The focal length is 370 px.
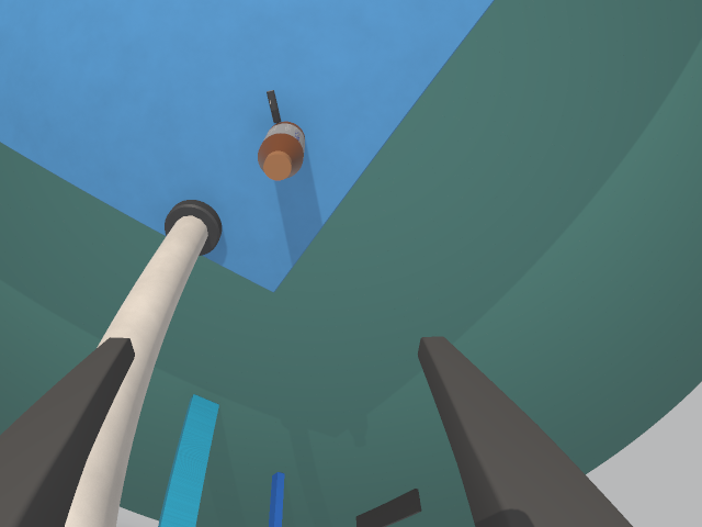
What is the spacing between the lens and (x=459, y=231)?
4.428 ft

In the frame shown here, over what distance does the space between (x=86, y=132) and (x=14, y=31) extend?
228 mm

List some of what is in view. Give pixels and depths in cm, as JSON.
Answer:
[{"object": "bottle", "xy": [282, 150], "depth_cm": 38.5}, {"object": "battery", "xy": [273, 105], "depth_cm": 44.4}]

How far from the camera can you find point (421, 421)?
2027 mm

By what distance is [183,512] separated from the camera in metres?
1.24

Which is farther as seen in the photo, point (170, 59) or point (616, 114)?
point (616, 114)

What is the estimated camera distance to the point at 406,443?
216.1 cm

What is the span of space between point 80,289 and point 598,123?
89.38 inches

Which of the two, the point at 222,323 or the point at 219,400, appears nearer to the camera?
the point at 222,323

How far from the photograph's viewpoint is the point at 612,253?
1478mm

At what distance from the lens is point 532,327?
66.11 inches

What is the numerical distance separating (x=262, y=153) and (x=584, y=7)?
1.30 metres

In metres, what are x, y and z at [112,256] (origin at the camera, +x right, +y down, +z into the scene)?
(-0.957, -0.029, 1.278)

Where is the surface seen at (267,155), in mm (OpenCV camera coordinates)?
(-91, -119, 388)

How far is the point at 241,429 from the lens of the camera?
1.97 meters

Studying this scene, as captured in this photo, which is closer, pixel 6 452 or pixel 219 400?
pixel 6 452

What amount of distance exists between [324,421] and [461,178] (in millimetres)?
1471

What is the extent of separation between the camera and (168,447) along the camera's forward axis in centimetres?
209.2
